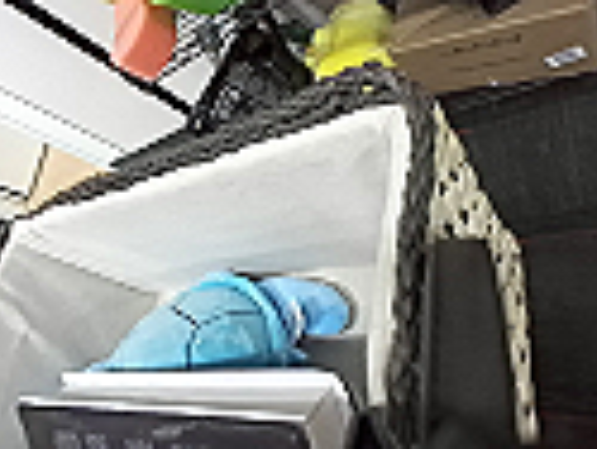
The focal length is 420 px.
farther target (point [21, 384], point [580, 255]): point [580, 255]
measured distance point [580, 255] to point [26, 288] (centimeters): 84.5
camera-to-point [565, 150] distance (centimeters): 82.1
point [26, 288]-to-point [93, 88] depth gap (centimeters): 116.1
